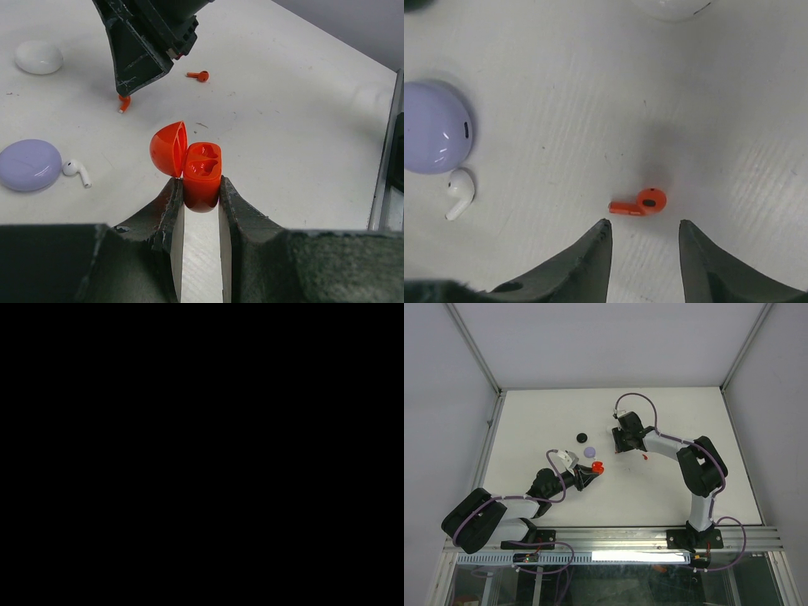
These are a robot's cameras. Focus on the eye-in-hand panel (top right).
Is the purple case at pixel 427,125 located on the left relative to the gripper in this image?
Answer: Yes.
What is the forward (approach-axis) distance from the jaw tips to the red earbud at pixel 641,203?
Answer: The red earbud at pixel 641,203 is 1.8 centimetres ahead.
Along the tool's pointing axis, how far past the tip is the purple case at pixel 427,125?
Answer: Approximately 4.9 centimetres.
